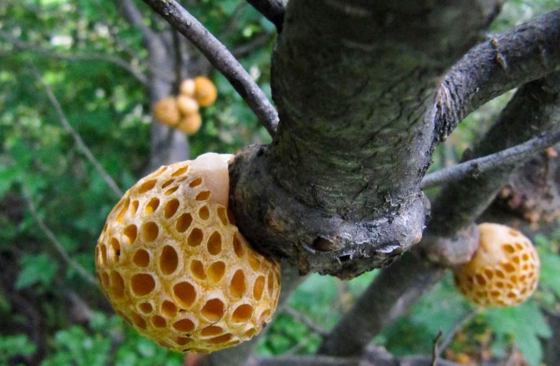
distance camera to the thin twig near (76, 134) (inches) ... 19.2
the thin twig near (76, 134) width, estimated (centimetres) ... 0.4
